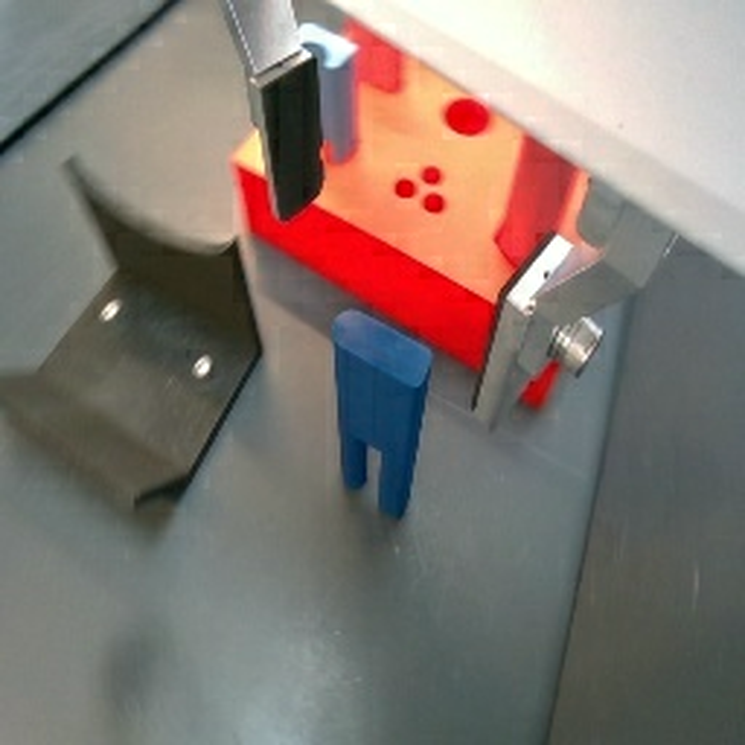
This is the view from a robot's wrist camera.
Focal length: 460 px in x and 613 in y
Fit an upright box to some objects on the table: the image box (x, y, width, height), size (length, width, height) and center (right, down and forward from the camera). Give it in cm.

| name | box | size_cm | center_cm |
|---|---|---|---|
| blue plastic peg | [332, 311, 102, 207] | [4.0, 1.8, 10.0] | [0.3, 2.2, 21.4] |

